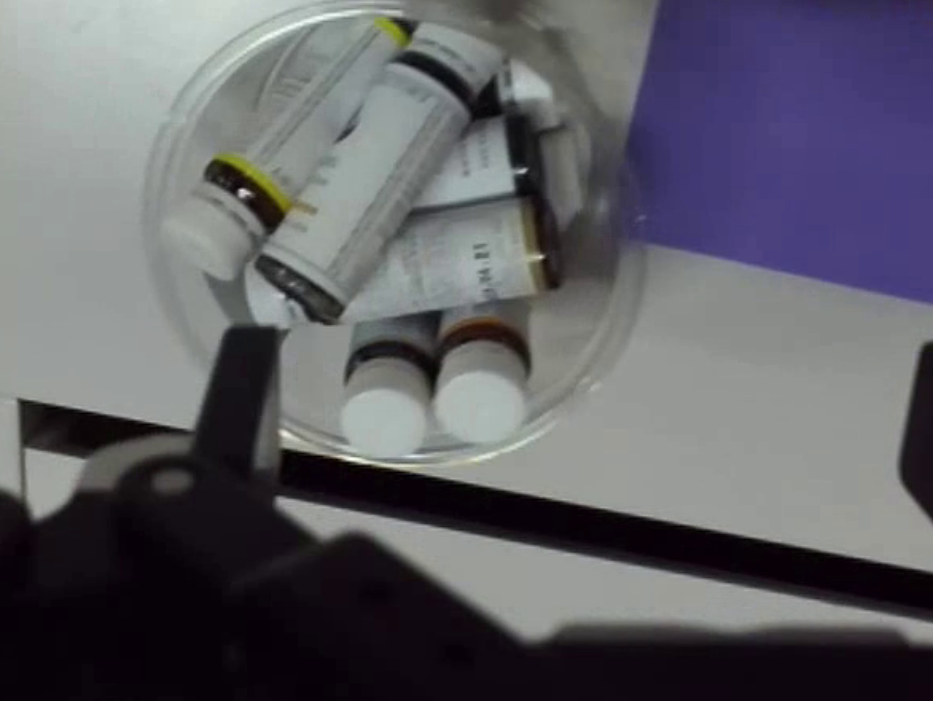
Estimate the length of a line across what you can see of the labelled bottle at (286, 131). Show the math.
Real span ≈ 7.7 cm
Opposite edges: (192, 263), (369, 18)
Span in the image = √((369 − 192)² + (263 − 18)²) = 302 px
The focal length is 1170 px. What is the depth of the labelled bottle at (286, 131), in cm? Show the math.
Depth = focal length × real span / span in the image = 1170 × 7.7 / 302 = 29.8 cm
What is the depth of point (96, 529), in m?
0.11
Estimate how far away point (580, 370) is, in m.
0.36
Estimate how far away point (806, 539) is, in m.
0.37
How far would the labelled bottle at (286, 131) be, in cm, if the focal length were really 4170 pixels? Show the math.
Depth = focal length × real span / span in the image = 4170 × 7.7 / 302 = 106.3 cm
